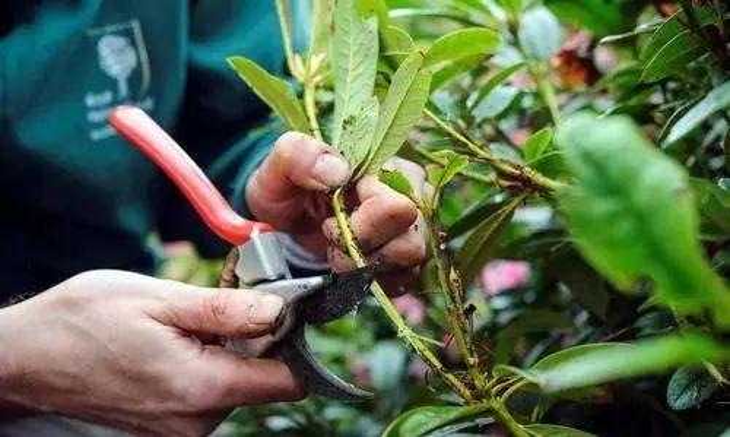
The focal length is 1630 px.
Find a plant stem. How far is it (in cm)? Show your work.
Pixel: (389, 304)
Edges: (332, 198), (466, 401)
Size in the image = √((466 - 332)² + (401 - 198)²) = 243 px
Physical size ≈ 11.6 cm
Distance from the camera = focal length · physical size / size in the image = 1630 · 11.6 / 243 = 77.8 cm
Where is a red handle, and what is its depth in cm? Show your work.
Pixel: (184, 174)
Edges: (117, 107), (247, 240)
Size in the image = √((247 - 117)² + (240 - 107)²) = 186 px
Physical size ≈ 10.9 cm
Distance from the camera = focal length · physical size / size in the image = 1630 · 10.9 / 186 = 95.5 cm
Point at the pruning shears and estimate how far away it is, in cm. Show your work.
Pixel: (259, 263)
Edges: (127, 105), (370, 395)
Size in the image = √((370 - 127)² + (395 - 105)²) = 378 px
Physical size ≈ 20.3 cm
Distance from the camera = focal length · physical size / size in the image = 1630 · 20.3 / 378 = 87.5 cm
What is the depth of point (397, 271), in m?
0.947
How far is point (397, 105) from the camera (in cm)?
78.2
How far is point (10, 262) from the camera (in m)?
1.235
